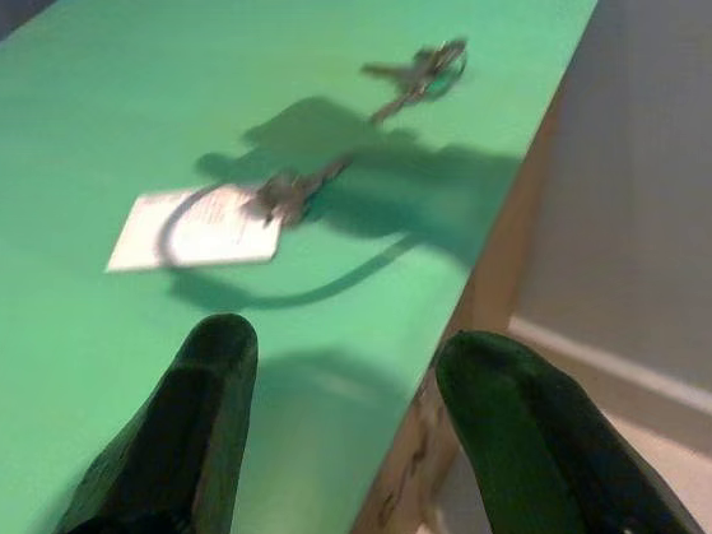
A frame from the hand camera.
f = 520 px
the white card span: 75 mm.
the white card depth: 235 mm.
